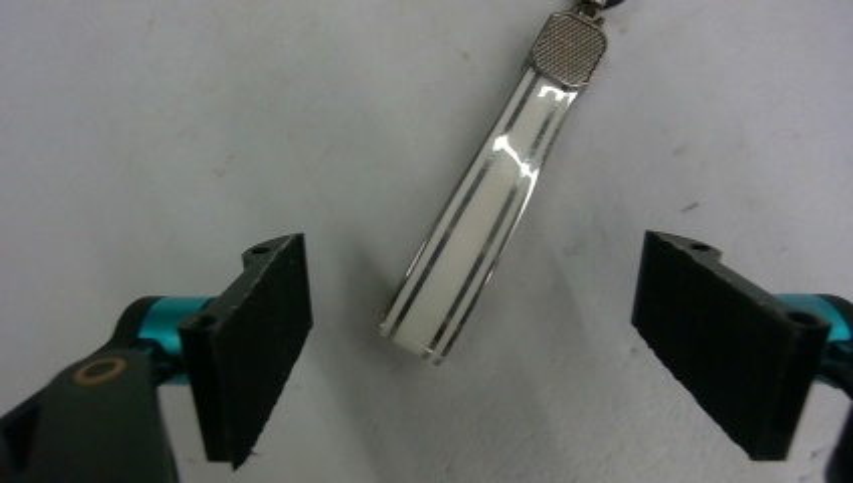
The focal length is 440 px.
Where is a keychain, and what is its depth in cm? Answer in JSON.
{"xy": [449, 274], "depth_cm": 10.8}
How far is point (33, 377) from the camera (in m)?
0.116
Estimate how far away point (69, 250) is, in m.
0.116
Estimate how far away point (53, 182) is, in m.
0.116
